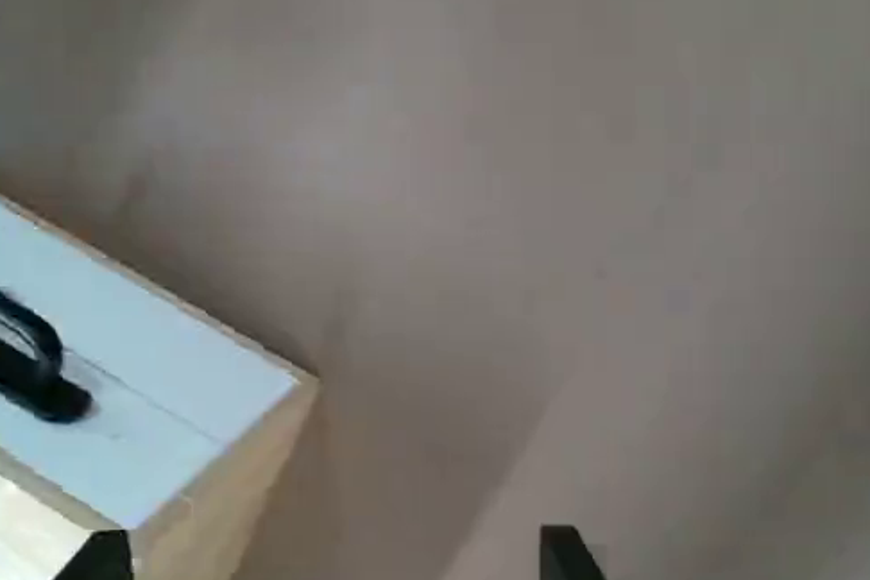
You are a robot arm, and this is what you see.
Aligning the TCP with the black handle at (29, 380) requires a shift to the left.
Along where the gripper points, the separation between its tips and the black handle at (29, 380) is 0.17 meters.
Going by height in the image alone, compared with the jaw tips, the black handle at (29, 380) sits higher.
